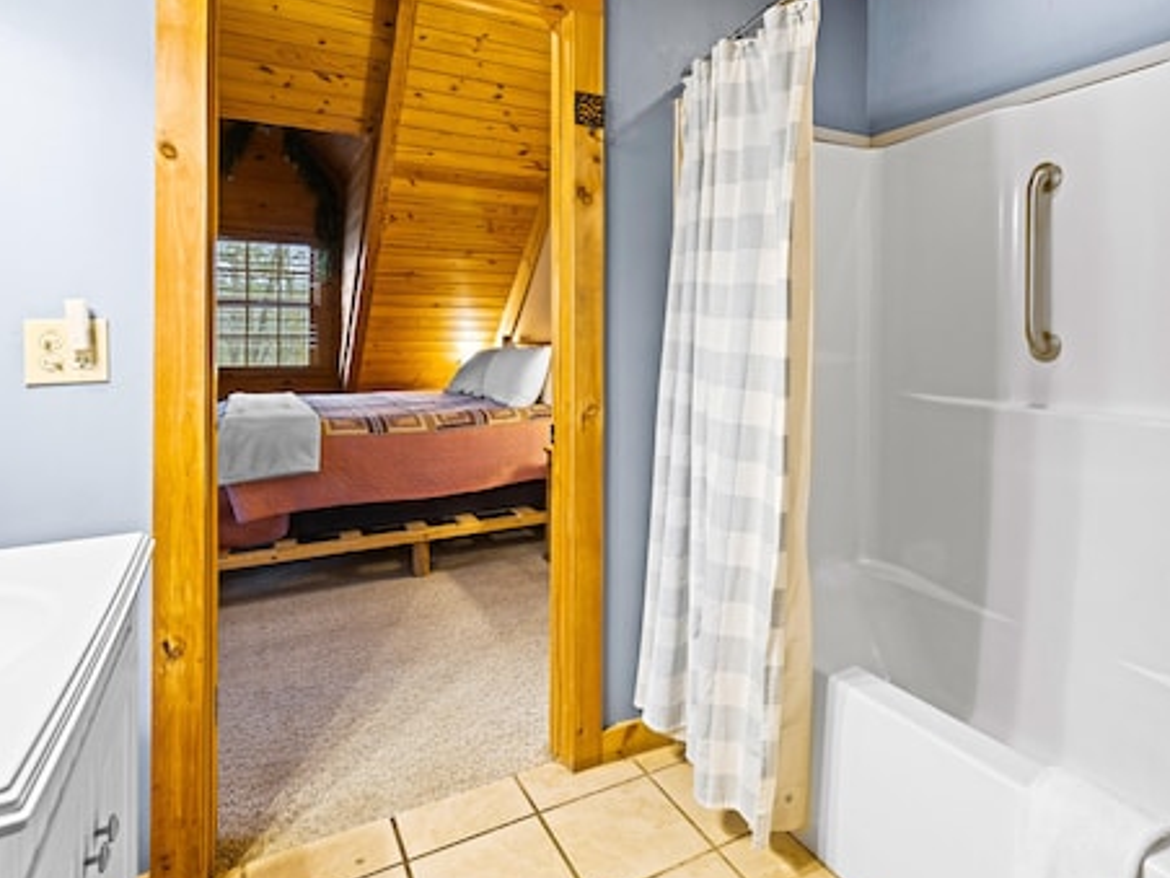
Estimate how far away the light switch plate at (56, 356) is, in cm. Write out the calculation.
Edges: (22, 352), (109, 352)
Actual size ≈ 15.7 cm
Size in the image = 109 - 22 = 87 px
Focal length ≈ 720 px
Distance = focal length * actual size / size in the image = 720 * 15.7 / 87 = 129.9 cm
